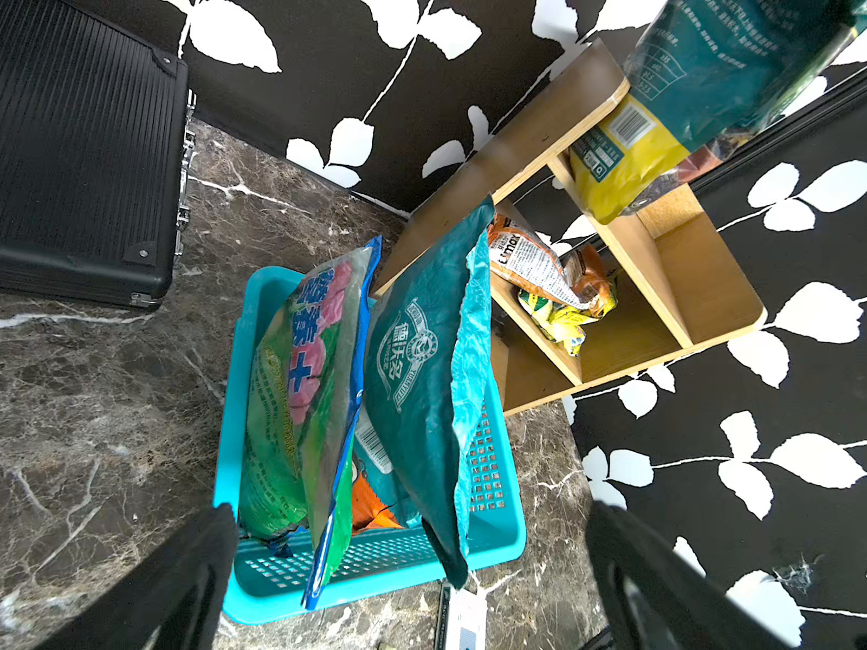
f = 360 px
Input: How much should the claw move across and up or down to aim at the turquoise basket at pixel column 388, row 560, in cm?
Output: left by 2.3 and down by 24.9
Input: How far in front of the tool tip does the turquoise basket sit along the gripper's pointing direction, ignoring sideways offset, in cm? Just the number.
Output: 14.0
